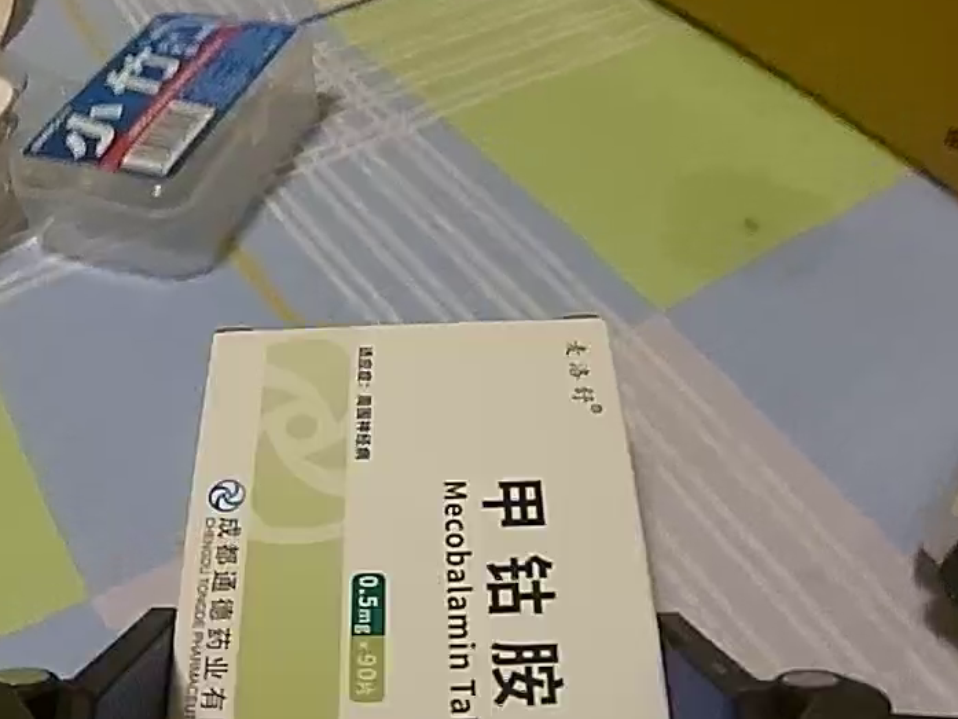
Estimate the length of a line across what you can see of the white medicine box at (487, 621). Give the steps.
True span ≈ 6.7 cm
Endpoints: (179, 615), (656, 625)
Span in the image = √((656 − 179)² + (625 − 615)²) = 477 px
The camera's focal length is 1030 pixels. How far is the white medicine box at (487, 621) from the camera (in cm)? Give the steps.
Depth = focal length × true span / span in the image = 1030 × 6.7 / 477 = 14.5 cm
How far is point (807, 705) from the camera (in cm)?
9.5
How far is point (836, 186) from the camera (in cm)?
27.5
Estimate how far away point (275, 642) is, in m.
0.138
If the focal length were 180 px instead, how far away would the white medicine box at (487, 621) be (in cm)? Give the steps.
Depth = focal length × true span / span in the image = 180 × 6.7 / 477 = 2.5 cm
